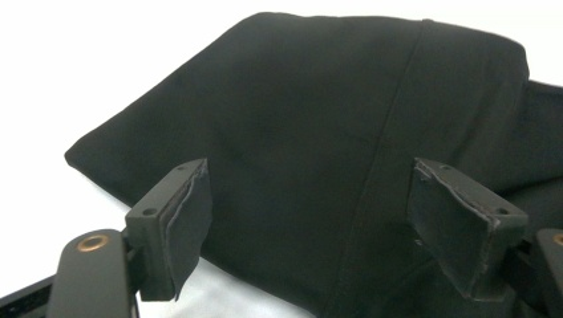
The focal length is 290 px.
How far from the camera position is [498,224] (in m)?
0.066

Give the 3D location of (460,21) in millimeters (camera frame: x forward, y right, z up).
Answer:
(263, 164, 127)

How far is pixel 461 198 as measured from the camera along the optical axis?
7.6 centimetres

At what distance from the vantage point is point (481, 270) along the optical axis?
0.224 ft

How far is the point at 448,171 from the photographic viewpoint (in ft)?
0.290

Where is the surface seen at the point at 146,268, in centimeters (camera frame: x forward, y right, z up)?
(6.7, -3.2, -2.6)

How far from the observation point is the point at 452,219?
0.079m

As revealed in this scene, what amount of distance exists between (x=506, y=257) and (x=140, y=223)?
86 mm

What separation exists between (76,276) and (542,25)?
40.5 centimetres

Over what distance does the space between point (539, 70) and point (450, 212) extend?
0.254 meters

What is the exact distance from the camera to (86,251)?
61mm

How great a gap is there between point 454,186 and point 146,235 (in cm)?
8.2

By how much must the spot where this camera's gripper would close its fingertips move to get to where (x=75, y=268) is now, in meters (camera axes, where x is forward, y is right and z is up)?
(-0.057, -0.050, -0.014)

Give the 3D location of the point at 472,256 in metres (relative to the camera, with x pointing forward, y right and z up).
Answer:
(0.071, 0.047, -0.024)

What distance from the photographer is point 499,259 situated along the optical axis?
68 mm

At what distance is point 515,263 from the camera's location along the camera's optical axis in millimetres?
65

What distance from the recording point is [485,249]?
68mm

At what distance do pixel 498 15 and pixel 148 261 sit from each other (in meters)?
0.365
